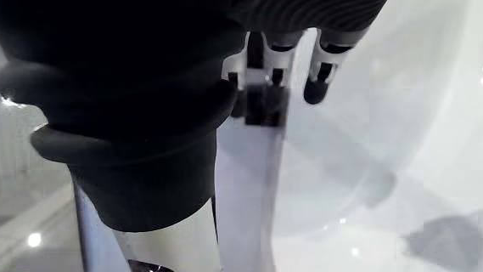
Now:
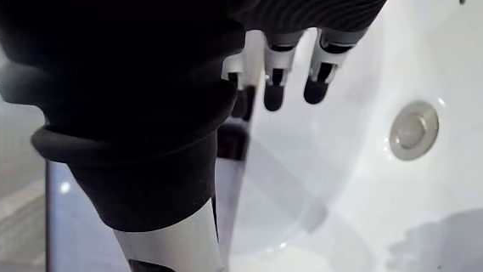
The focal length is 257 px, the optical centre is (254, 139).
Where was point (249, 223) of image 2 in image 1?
[294, 197]
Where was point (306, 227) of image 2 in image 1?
[367, 200]
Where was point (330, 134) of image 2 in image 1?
[396, 78]
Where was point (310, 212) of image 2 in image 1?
[371, 181]
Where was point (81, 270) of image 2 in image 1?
[117, 256]
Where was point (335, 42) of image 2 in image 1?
on the gripper
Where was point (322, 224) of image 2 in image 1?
[390, 195]
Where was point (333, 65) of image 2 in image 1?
on the gripper
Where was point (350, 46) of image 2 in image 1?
on the gripper
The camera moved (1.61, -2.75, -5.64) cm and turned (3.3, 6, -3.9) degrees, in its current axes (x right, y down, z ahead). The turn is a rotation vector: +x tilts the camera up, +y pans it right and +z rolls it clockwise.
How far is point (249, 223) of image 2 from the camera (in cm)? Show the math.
Same point in image 1: (294, 197)
Lens distortion: small
Corrected for the turn = (294, 197) rotated by (-3.3, -6, 3.9) degrees = (263, 214)
Parallax in x = 263 - 249 = 14 px
Pixels from centre = 263 - 254 = 9 px
Depth = (focal length · move right - pixels from centre · move ahead) / parallax = (257 · 1.61 - 9 · (-5.64)) / 14 = (413.77 - (-50.76)) / 14 = 464.53 / 14 = 33.2 cm
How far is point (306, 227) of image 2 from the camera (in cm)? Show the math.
Same point in image 1: (367, 200)
Lens distortion: small
Corrected for the turn = (367, 200) rotated by (-3.3, -6, 3.9) degrees = (333, 220)
Parallax in x = 333 - 306 = 27 px
Pixels from centre = 333 - 254 = 79 px
Depth = (focal length · move right - pixels from centre · move ahead) / parallax = (257 · 1.61 - 79 · (-5.64)) / 27 = (413.77 - (-445.56)) / 27 = 859.33 / 27 = 31.8 cm
